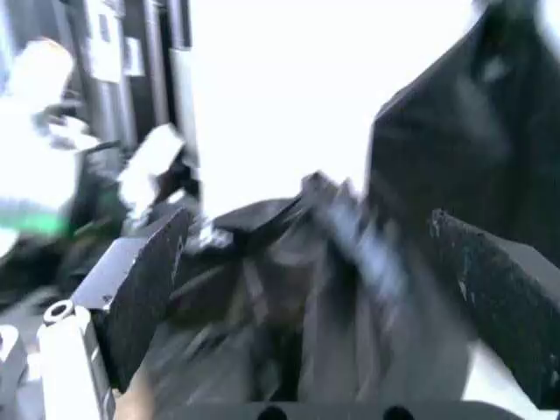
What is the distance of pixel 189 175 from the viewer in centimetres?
135.8

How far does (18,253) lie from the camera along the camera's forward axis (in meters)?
0.784

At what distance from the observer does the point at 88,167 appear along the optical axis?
87.2cm

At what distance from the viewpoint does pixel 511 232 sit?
0.378 meters

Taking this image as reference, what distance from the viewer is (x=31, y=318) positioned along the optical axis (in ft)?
2.455

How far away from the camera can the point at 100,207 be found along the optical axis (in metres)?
0.890

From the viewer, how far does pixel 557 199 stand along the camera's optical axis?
1.106 feet

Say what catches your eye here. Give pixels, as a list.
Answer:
- blurred bag (315, 253)

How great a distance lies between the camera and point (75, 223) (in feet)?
2.809

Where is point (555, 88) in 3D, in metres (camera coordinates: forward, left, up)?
(0.327, -0.324, 0.108)
